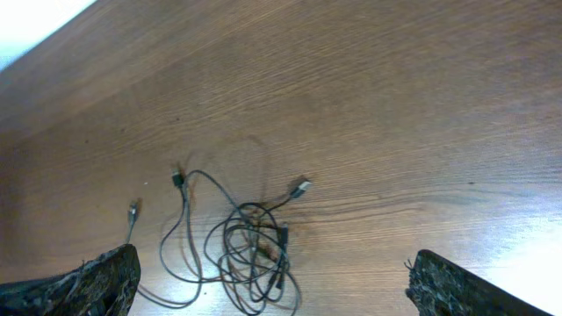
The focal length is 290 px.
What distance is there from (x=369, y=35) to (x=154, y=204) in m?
0.419

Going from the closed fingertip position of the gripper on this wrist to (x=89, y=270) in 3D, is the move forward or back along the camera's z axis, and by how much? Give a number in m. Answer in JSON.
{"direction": "back", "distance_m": 0.023}

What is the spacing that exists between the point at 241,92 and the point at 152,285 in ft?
1.311

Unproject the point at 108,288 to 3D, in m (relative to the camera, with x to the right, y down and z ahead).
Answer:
(-0.047, 0.036, 0.078)

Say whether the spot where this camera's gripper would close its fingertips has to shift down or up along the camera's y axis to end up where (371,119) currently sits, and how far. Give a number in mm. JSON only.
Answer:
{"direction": "up", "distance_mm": 78}

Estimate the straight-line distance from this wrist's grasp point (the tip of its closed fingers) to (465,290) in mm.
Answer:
53

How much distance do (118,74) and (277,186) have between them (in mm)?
327

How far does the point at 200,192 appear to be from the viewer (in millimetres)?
444

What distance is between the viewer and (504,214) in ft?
0.963

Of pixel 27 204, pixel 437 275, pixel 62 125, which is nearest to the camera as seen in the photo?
pixel 437 275

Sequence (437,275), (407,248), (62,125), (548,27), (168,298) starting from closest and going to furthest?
(437,275)
(548,27)
(407,248)
(168,298)
(62,125)

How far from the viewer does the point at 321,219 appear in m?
0.373

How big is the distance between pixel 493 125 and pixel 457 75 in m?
0.062

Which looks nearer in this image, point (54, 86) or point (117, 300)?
point (117, 300)

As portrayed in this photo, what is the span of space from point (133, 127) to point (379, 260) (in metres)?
0.429

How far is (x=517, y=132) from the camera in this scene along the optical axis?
0.278 m

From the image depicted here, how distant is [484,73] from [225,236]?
38.7 cm

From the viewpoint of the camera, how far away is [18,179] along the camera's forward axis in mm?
645

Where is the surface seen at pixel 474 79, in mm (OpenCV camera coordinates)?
(197, -78, 284)

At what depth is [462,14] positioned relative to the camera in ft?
0.916

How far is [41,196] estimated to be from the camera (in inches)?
24.34

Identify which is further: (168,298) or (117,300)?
(168,298)

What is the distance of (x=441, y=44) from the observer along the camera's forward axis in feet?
0.952

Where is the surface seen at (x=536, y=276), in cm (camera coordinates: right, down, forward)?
(26.6, 12.3, 29.2)

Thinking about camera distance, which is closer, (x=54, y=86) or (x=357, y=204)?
(x=357, y=204)

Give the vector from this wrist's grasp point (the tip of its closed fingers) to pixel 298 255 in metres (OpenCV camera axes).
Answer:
(0.027, 0.102, 0.301)

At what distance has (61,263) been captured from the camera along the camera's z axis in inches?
24.93
